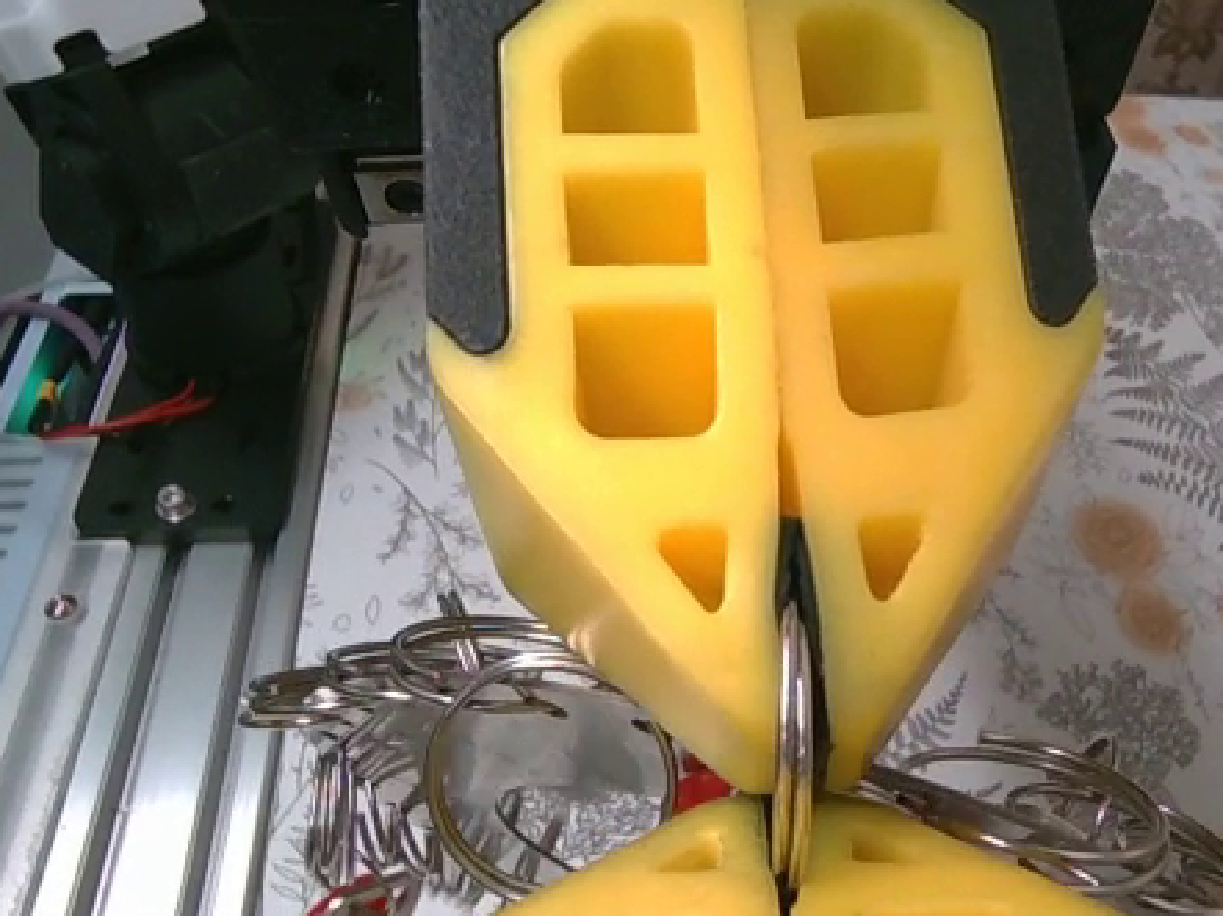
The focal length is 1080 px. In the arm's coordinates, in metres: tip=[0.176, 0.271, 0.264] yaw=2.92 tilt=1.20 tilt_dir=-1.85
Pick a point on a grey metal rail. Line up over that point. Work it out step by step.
Grey metal rail: pixel (128, 612)
Where the gripper would land: (782, 853)
Offset right in the picture ~ -0.189 m
Offset up in the picture ~ 0.178 m
Picture right, in the arm's axes = (cos(yaw), sin(yaw)) = (cos(2.92), sin(2.92)) = (-0.976, 0.220)
Picture up, in the arm's axes = (-sin(yaw), cos(yaw)) = (-0.220, -0.976)
Move = offset right * picture right + offset up * picture up = -0.189 * (-0.976, 0.220) + 0.178 * (-0.220, -0.976) = (0.145, -0.215) m
Target = tip + move = (0.176, 0.271) + (0.145, -0.215) = (0.321, 0.056) m
Distance to move = sqrt(0.145**2 + (-0.215)**2) = 0.259 m
Already lined up (within 0.02 m)? 0.259 >= 0.02, so no
